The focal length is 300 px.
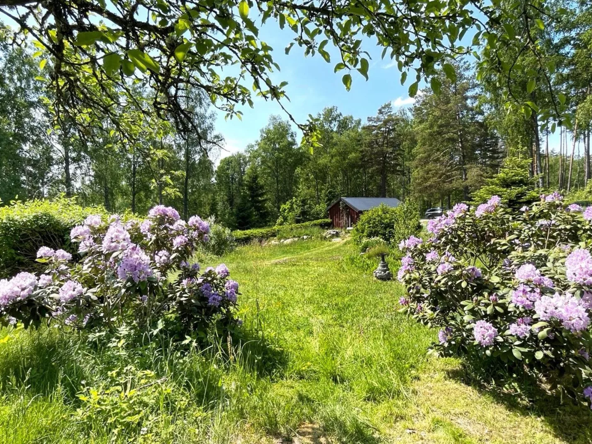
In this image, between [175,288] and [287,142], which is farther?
[287,142]

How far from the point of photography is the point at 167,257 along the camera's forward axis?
2.85 meters

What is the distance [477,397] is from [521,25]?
2.65m

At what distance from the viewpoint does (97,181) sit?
25.4 m

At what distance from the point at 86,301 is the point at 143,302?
1.52 feet

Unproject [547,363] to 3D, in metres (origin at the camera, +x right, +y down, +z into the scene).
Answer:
(1.65, 0.93, 1.96)

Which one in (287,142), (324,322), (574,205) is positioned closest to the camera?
(574,205)

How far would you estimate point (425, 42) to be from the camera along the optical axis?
1517 millimetres

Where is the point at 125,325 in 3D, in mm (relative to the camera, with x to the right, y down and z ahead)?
(-1539, 940, 2708)

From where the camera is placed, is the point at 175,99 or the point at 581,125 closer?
the point at 175,99

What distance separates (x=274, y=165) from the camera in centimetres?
3866

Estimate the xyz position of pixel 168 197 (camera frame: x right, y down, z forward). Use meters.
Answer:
(-1.45, -0.28, 3.41)

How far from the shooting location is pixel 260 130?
3897cm

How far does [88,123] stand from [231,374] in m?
3.06

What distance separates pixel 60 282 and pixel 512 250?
419cm

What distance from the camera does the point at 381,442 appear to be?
1889 millimetres

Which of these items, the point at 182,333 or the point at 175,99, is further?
the point at 182,333

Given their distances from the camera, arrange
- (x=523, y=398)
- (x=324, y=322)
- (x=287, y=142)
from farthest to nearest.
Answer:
(x=287, y=142) → (x=324, y=322) → (x=523, y=398)

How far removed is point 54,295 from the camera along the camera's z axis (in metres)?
2.20

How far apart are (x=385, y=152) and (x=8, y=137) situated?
31.1 metres

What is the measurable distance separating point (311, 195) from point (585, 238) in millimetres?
35485

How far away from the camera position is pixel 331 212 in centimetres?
2722

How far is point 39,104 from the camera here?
19.6 meters
